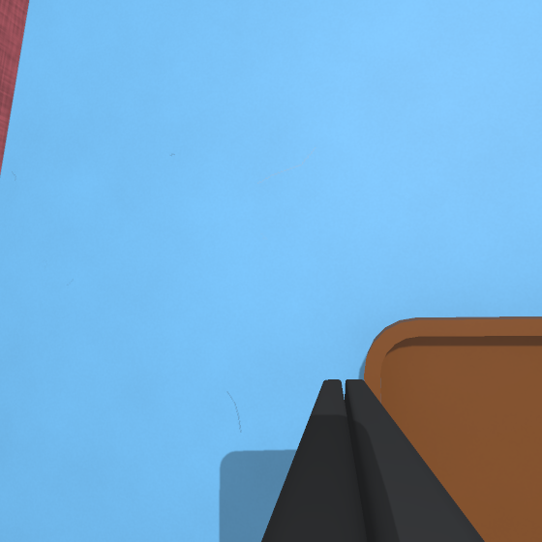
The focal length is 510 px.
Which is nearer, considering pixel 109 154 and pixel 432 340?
pixel 432 340

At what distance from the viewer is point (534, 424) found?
0.440ft

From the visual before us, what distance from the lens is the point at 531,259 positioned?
0.14 metres

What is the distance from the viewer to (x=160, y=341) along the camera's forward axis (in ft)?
0.53

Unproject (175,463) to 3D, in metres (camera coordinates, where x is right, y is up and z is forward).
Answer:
(-0.029, -0.059, 0.158)

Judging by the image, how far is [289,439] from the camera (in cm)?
15.1

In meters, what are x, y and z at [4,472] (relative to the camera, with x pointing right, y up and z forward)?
(-0.088, -0.067, 0.170)

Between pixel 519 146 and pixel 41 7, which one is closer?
pixel 519 146

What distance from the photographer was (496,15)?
5.62 inches

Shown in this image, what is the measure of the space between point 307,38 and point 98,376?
123 mm

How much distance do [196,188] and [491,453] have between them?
0.11 m

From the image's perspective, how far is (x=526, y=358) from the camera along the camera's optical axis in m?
0.14

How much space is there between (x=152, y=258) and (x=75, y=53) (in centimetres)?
7.4

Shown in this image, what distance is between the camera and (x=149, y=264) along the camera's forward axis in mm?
162

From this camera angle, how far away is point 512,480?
0.14 meters

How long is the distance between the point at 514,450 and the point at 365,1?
13.2 cm
